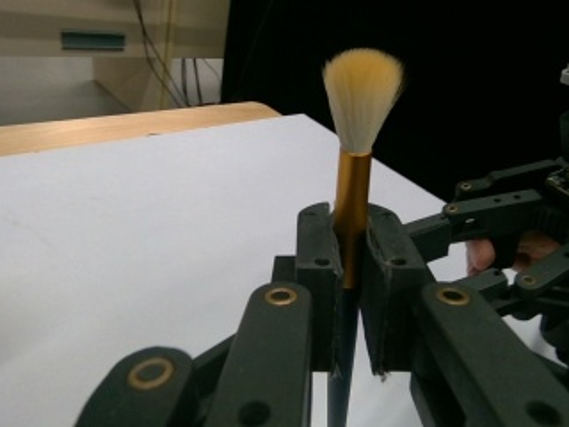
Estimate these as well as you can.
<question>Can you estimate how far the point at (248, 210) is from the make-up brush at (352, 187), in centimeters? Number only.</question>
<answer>30.9</answer>
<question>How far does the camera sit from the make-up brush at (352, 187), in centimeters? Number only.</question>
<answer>9.0</answer>
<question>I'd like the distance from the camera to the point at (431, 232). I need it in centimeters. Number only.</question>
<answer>18.7</answer>
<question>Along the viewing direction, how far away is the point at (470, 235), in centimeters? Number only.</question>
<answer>19.9</answer>
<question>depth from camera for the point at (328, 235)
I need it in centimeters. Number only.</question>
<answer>9.0</answer>
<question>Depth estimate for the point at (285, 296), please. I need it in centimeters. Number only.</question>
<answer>7.3</answer>
